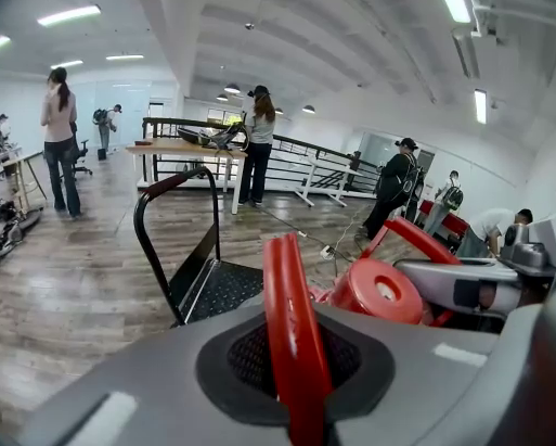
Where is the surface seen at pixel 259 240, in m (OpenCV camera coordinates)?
(-0.190, 0.179, 1.666)

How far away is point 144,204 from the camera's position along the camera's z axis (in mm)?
364

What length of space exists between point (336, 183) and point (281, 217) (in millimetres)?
2421

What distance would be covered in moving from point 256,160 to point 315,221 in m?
1.202

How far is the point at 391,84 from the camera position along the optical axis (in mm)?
3273

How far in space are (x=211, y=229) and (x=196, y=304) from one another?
401 mm

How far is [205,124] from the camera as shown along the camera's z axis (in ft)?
6.461

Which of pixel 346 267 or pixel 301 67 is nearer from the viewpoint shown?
pixel 346 267

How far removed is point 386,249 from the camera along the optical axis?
210.3cm

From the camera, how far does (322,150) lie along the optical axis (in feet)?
9.674

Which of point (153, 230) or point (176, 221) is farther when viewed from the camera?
point (176, 221)

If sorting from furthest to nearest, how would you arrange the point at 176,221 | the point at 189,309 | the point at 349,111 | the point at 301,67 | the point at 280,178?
the point at 349,111 > the point at 301,67 > the point at 280,178 > the point at 176,221 > the point at 189,309

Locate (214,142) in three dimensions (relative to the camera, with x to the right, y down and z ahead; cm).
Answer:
(-70.5, -87.2, 161.5)

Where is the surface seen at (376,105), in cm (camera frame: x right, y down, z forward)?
(330.2, -397.8, 423.0)

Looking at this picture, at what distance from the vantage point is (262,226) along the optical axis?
6.273 feet

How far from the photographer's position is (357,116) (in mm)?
4944

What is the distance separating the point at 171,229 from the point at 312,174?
2265 millimetres

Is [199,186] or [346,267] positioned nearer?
[346,267]

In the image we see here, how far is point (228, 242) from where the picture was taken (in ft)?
5.007

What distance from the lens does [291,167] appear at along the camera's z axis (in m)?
3.147

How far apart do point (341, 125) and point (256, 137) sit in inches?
211.13

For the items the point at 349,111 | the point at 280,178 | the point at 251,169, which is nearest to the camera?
the point at 251,169

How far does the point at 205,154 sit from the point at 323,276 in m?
1.622
